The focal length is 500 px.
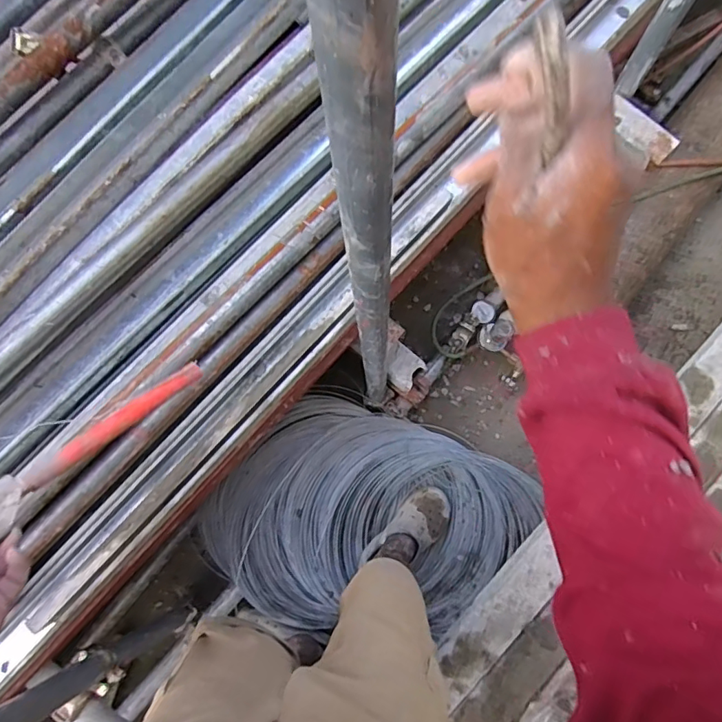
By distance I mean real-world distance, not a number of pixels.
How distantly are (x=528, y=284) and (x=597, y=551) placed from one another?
14.7cm

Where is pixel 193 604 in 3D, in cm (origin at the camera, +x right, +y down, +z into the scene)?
(-41.8, 61.0, 124.5)

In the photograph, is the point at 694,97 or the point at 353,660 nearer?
the point at 353,660

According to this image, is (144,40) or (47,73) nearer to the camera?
(47,73)

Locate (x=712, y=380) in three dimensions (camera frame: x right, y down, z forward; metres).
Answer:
(0.651, 0.037, 0.924)

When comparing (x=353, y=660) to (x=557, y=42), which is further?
(x=353, y=660)

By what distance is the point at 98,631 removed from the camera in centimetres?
127.6

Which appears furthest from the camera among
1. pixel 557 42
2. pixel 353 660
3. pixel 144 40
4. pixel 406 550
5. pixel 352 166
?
pixel 406 550

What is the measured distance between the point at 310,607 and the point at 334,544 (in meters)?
0.15

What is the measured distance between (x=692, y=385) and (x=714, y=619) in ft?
2.75

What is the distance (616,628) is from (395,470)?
1.06 m

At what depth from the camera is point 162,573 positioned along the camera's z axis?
131.7 cm

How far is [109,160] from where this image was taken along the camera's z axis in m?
0.88

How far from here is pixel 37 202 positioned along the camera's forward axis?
0.84 m

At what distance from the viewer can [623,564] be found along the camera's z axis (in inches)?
10.08

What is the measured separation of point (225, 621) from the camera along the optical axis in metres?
0.84

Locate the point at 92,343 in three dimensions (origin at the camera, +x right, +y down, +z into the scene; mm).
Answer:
(-473, -31, 878)

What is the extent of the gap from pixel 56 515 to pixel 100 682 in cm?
31.9

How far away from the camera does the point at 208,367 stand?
845 mm

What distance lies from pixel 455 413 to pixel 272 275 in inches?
31.39

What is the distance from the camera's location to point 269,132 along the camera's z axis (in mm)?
868

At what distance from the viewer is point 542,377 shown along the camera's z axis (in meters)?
0.28

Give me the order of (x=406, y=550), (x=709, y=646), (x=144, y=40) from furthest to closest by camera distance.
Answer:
(x=406, y=550), (x=144, y=40), (x=709, y=646)
